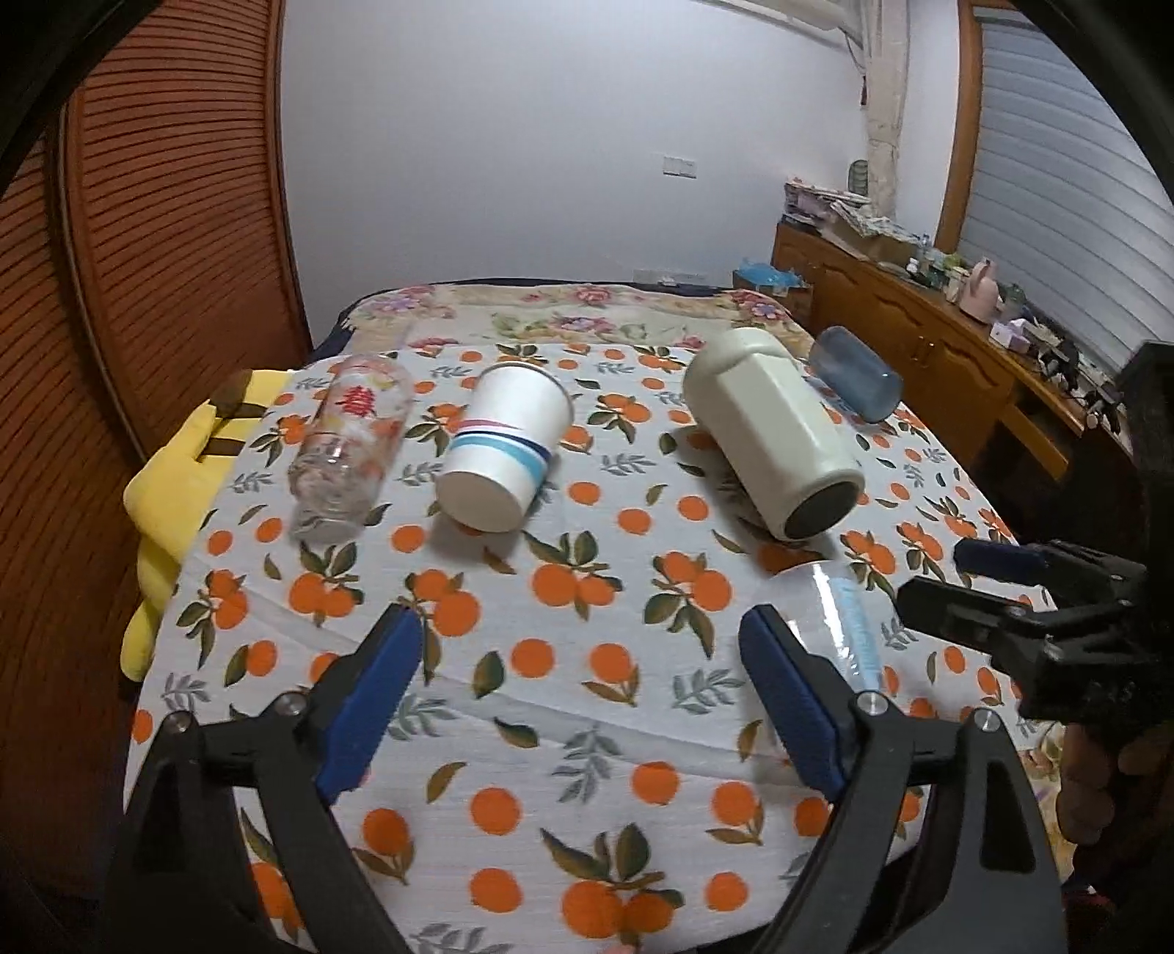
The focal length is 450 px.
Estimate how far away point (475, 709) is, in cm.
17.8
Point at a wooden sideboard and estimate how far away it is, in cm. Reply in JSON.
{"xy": [918, 346], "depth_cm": 121.5}
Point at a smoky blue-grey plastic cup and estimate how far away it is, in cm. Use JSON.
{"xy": [855, 371], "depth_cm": 37.6}
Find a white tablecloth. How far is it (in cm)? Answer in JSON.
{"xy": [588, 705], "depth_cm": 18.5}
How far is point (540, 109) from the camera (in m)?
1.426
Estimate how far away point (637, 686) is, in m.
0.193
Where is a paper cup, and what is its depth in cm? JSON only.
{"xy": [507, 456], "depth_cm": 22.9}
